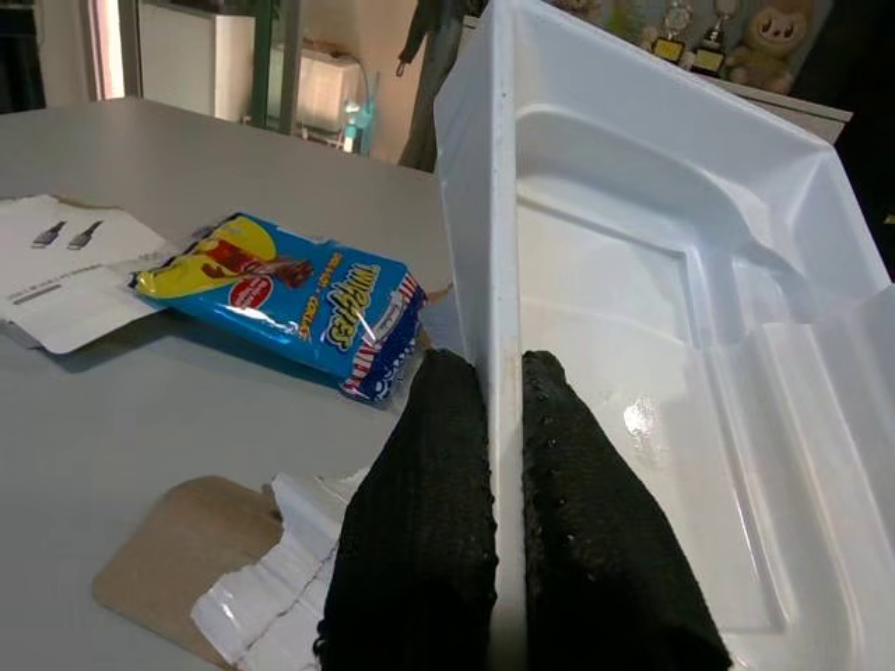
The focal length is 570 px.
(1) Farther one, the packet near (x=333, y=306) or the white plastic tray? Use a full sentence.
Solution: Of the packet near (x=333, y=306) and the white plastic tray, the one sitting further away is the packet.
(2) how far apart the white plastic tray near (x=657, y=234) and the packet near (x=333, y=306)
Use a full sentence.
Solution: A string stretched from the white plastic tray near (x=657, y=234) to the packet near (x=333, y=306) would measure 17.8 cm.
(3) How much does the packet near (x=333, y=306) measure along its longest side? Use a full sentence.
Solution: Based on the photo, the length of the packet near (x=333, y=306) is estimated at 13.0 cm.
